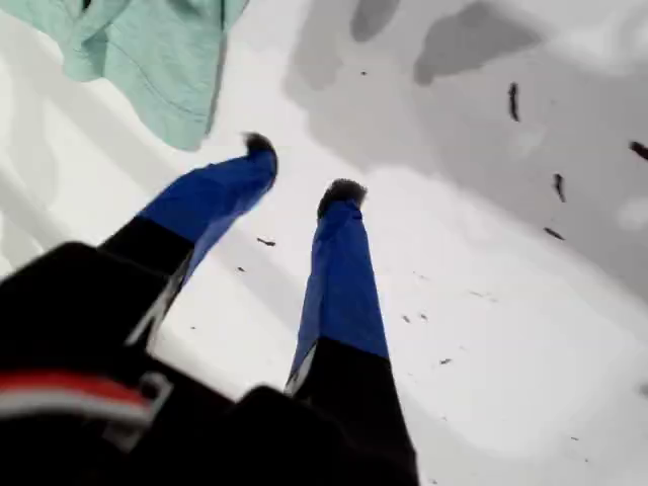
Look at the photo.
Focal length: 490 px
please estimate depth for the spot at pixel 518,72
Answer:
0.159 m.
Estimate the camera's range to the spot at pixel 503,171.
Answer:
0.178 m.
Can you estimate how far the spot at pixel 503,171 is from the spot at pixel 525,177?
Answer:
0.008 m.
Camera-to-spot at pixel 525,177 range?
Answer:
0.175 m.
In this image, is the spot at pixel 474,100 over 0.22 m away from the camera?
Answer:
No.
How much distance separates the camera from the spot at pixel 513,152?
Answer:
0.173 m.
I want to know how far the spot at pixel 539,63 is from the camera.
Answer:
0.154 m.
